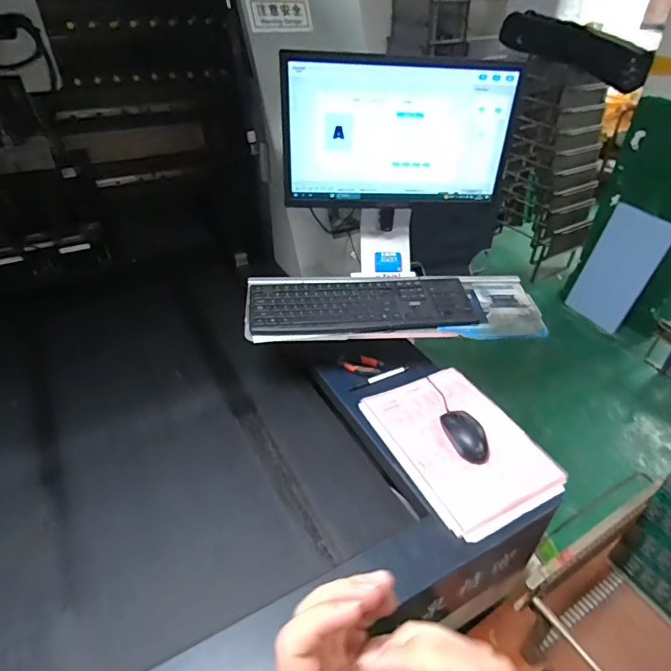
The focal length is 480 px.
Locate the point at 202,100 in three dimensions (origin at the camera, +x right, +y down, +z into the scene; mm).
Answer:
(-363, -641, 1356)

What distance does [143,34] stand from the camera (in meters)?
1.25

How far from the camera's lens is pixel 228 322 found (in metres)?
1.14

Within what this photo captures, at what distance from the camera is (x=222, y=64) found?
1337 millimetres

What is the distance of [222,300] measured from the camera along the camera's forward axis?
47.10 inches

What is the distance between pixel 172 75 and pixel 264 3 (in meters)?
0.35

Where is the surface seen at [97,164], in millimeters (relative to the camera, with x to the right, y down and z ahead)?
(-611, -439, 1280)

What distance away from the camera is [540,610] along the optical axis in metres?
0.73

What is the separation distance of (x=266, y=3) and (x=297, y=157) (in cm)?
44.2

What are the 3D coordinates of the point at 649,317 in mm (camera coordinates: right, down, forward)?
(1667, -94, 2469)

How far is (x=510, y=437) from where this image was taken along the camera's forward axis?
0.82 m

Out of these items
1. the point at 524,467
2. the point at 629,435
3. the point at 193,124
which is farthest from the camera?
the point at 629,435

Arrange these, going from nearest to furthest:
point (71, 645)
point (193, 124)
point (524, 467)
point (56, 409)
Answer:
point (71, 645), point (524, 467), point (56, 409), point (193, 124)

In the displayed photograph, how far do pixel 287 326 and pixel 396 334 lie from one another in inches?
8.24

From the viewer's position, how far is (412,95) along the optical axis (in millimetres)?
875

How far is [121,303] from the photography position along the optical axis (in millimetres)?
1214

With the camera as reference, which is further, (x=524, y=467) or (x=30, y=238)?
(x=30, y=238)

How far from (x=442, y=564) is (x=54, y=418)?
0.74 meters

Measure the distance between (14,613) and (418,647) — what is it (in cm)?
66.9

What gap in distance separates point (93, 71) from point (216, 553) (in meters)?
1.18

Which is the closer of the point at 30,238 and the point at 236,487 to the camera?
the point at 236,487

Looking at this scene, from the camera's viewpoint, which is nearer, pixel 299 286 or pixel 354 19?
pixel 299 286

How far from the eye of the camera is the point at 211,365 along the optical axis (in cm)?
103.4
